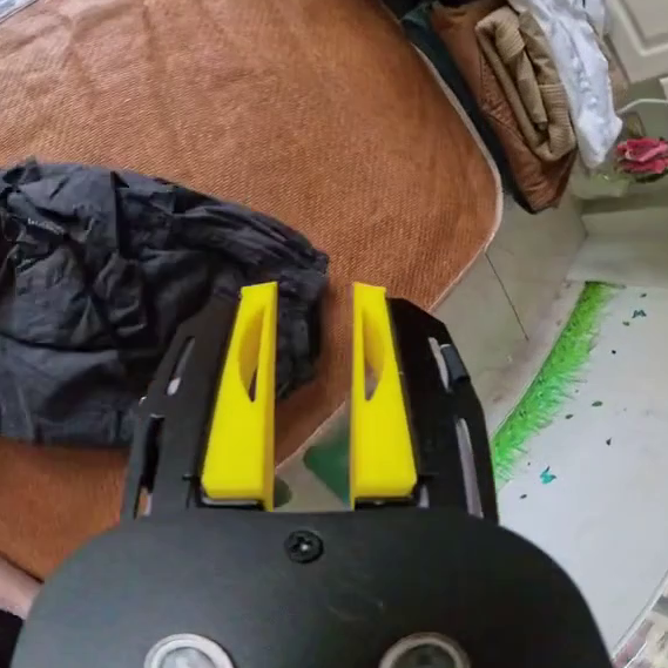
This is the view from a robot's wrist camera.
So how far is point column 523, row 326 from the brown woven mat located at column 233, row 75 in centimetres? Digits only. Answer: 151.5
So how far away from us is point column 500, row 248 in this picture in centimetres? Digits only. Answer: 125.9
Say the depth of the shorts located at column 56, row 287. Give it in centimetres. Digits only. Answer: 24.6
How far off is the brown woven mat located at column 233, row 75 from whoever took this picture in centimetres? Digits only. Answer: 30.4
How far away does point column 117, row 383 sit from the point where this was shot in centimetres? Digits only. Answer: 29.2
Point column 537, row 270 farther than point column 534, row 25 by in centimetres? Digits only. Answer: 112.2
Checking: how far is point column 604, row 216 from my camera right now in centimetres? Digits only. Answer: 139.0
